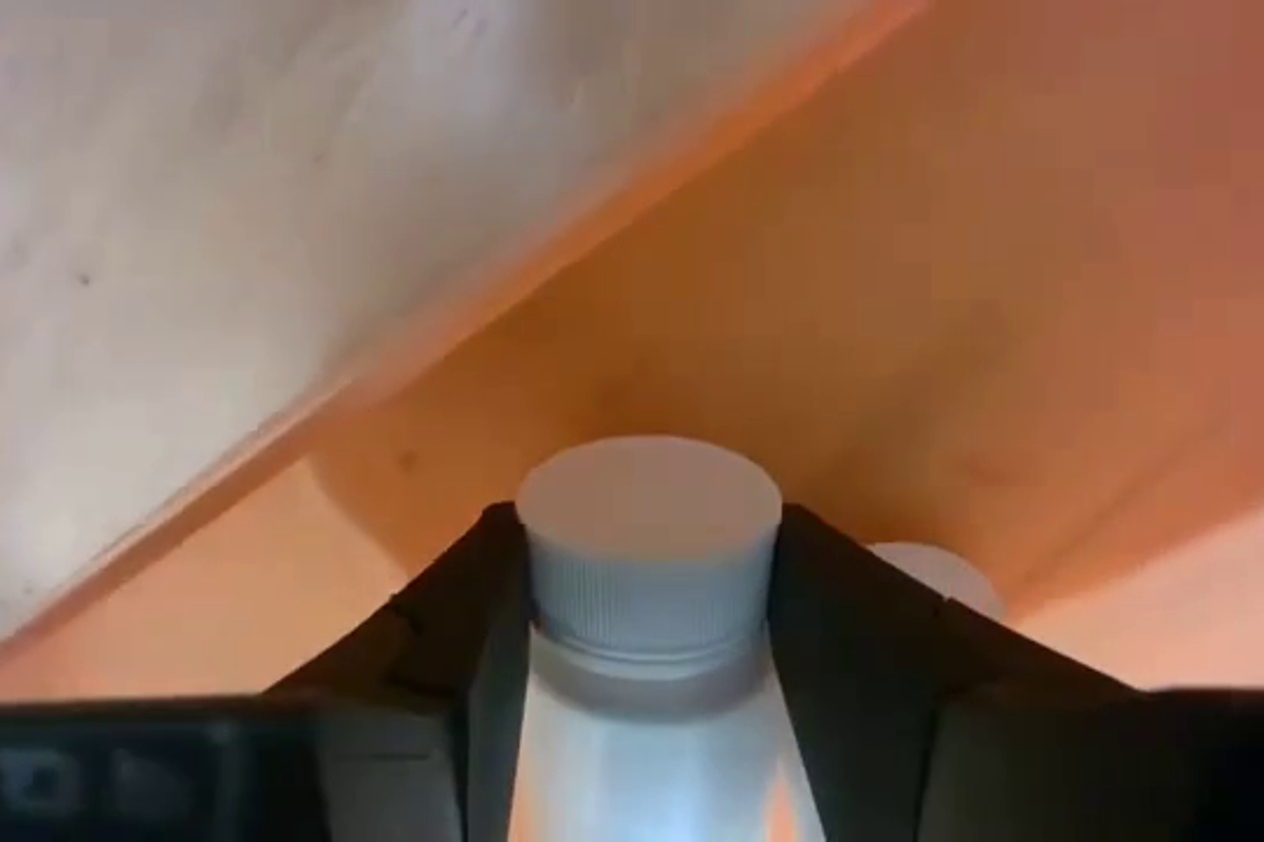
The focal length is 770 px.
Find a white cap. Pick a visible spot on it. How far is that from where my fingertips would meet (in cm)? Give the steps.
Where the fingertips would meet: pixel (660, 550), depth ≈ 10.9 cm
White cap: pixel (649, 511), depth ≈ 9.8 cm
Ahead = object depth - fingertip depth = 9.8 - 10.9 = -1.1 cm
Right of the fingertips ≈ -0.2 cm
Down from the fingertips ≈ -0.7 cm
Total distance = √(ahead² + right² + down²) = √((-1.1)² + (-0.2)² + (-0.7)²) = 1.3 cm
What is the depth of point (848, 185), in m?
0.10
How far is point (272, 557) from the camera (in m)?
0.14
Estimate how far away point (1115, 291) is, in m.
0.11
